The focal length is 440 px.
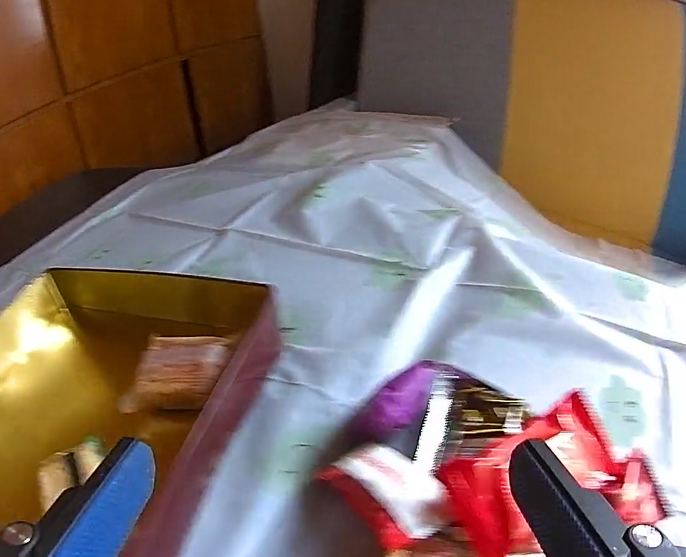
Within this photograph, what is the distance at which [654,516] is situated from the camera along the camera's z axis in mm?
189

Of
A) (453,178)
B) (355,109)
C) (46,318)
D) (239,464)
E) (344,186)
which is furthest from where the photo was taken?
(355,109)

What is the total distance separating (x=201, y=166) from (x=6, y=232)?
15.56 inches

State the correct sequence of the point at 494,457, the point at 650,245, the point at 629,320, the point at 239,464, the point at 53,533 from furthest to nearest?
the point at 650,245, the point at 629,320, the point at 239,464, the point at 494,457, the point at 53,533

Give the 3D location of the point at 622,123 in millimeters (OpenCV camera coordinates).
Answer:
(573, -330, 732)

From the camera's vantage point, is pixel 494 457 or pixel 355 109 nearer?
pixel 494 457

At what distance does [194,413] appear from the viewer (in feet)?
0.953

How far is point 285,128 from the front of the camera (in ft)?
2.871

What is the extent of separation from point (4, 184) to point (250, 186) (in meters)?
0.642

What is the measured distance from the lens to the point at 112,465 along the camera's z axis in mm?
84

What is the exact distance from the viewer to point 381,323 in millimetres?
355

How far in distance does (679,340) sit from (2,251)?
3.016 feet

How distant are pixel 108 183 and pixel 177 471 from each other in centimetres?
70.3

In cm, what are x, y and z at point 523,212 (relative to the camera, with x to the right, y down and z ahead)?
(34.4, -13.0, 78.5)

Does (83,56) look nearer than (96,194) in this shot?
No

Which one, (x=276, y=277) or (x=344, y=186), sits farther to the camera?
(x=344, y=186)

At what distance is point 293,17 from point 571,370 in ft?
4.618

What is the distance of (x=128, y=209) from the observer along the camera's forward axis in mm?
597

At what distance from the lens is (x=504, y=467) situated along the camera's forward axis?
0.625 ft

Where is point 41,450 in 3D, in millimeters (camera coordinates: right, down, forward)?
(-235, 129, 263)

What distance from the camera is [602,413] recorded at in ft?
0.889

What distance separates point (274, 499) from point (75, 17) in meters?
1.098

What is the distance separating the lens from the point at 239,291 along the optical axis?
335mm
